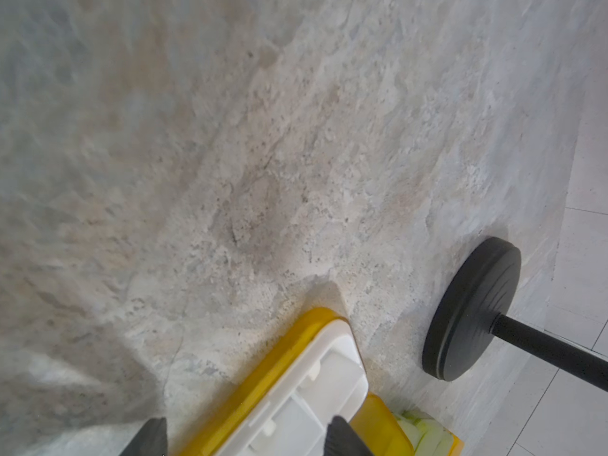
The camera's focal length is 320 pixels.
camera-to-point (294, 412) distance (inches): 5.0
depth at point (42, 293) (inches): 2.3
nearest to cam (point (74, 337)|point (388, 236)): point (74, 337)
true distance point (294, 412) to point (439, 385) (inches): 9.5
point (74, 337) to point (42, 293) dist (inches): 0.5
